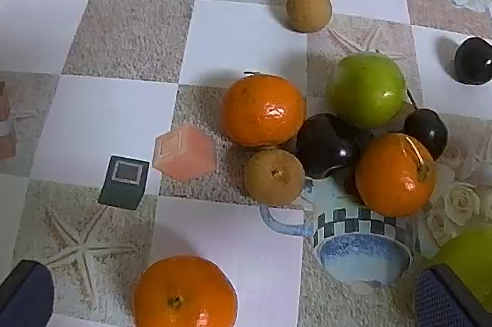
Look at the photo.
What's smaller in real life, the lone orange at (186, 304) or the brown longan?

The brown longan.

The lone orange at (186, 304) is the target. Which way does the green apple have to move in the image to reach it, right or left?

Left.

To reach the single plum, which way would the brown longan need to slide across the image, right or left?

Right.

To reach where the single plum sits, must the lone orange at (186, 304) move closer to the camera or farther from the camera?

Farther.

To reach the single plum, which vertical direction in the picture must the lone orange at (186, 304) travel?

Up.

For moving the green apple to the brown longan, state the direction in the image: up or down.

Down.

